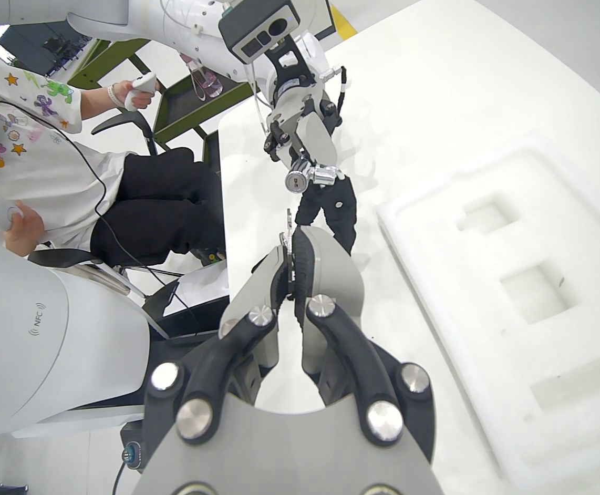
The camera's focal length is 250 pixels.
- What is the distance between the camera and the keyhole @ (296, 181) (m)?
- 0.205 m
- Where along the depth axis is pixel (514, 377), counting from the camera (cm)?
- 21.2 cm
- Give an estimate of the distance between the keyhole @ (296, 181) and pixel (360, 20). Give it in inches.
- 85.4 in
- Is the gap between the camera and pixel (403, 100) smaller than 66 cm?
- yes
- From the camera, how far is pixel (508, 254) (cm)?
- 24.8 cm
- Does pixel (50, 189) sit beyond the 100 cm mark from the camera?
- no
